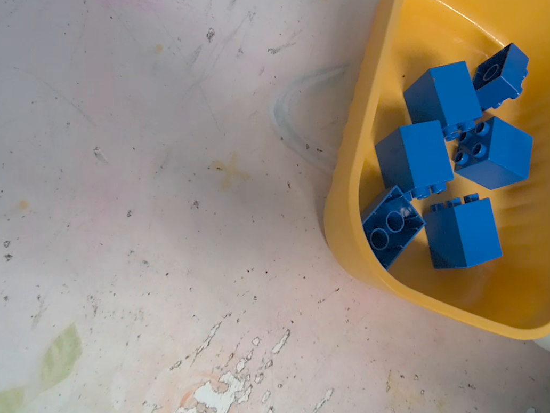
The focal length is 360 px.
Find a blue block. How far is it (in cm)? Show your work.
Position in the image: (463, 238)
Edge pixels: (454, 199), (469, 267)
Size in the image = √((469 − 454)² + (267 − 199)²) = 70 px
Real size ≈ 4.4 cm
Depth = focal length × real size ÷ size in the image = 360 × 4.4 ÷ 70 = 22.6 cm
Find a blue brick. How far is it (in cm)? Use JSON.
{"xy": [495, 149], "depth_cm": 25.2}
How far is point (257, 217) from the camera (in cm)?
23.1
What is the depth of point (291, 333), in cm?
23.1
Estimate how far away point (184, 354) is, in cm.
21.0
